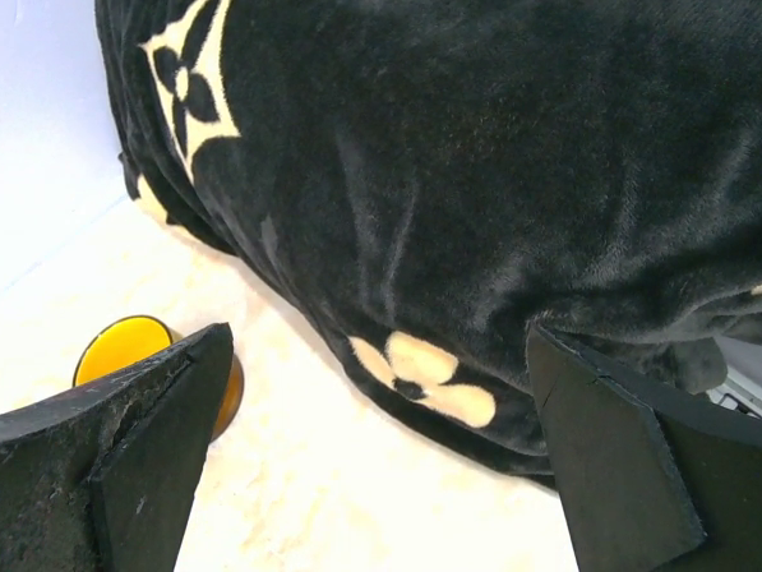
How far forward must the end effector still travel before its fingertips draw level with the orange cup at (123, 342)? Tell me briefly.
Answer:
Roughly 13.4 cm.
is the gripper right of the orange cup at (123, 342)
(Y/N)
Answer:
Y
